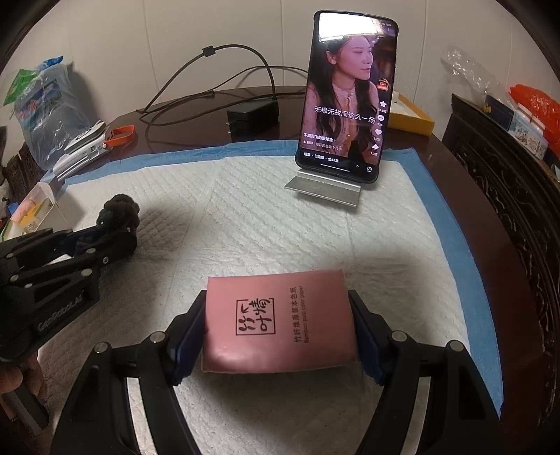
What's the z-distance of the point at (189, 108) from the camera? Answer in m. No need to be exact.

around 0.39 metres

How much is the distance from the point at (340, 274) to the point at (225, 171)? Answer in m. No need to be exact.

around 0.16 metres

How far does the point at (102, 157) sit from the point at (215, 295)? Answer in m. No need to be exact.

around 0.40 metres

Estimate the distance from the camera to the point at (215, 295). Answer in m. No need to be exact.

around 0.10 metres

Depth estimate for the point at (247, 86), please. Answer in m. No need to be exact.

around 0.49 metres

Find out if the point at (225, 171) is farther than 0.1 metres from the camera

yes

